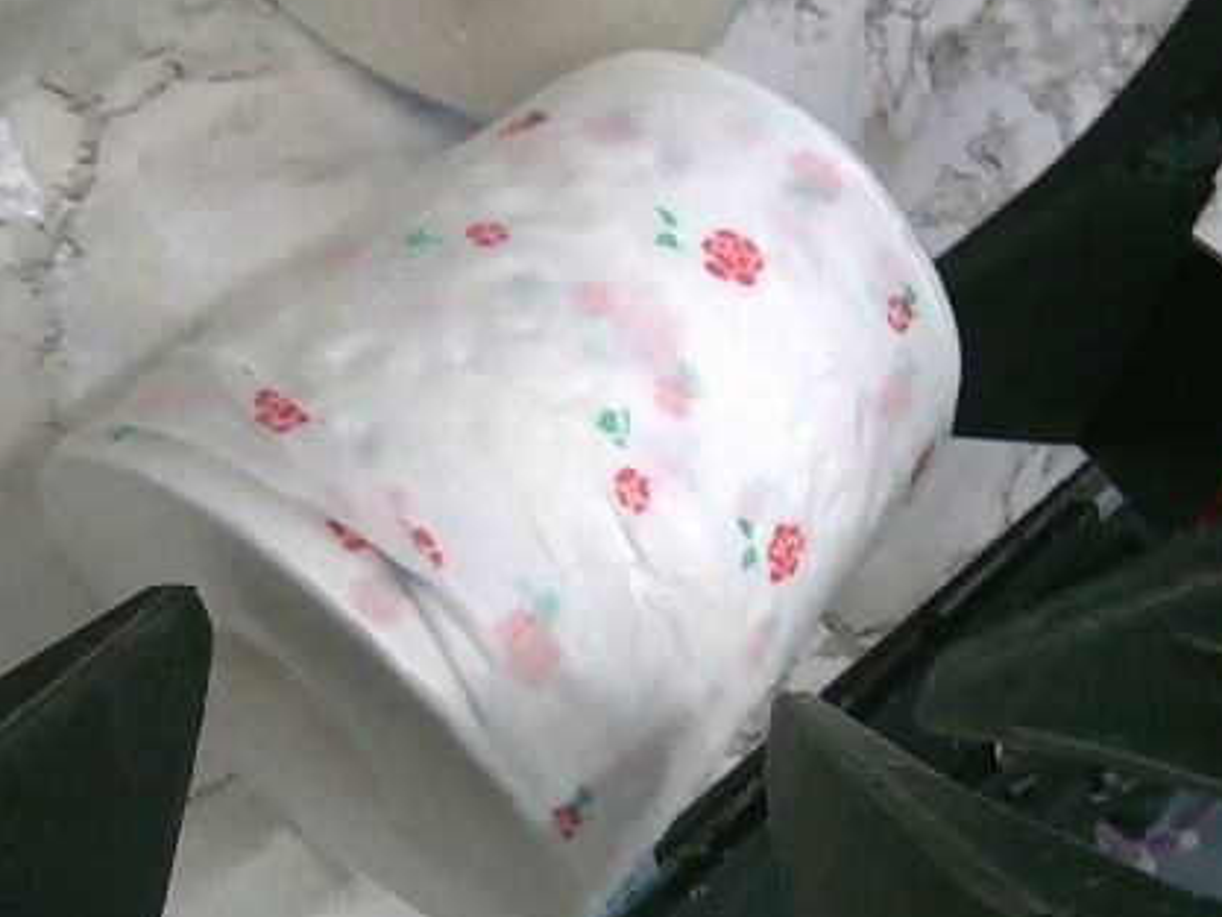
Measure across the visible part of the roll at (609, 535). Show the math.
Actual size ≈ 8.8 cm
Endpoints: (362, 232), (751, 709)
Size in the image = √((751 - 362)² + (709 - 232)²) = 616 px
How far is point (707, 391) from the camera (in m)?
0.16
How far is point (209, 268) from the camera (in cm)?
22.1
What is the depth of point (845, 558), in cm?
18.2
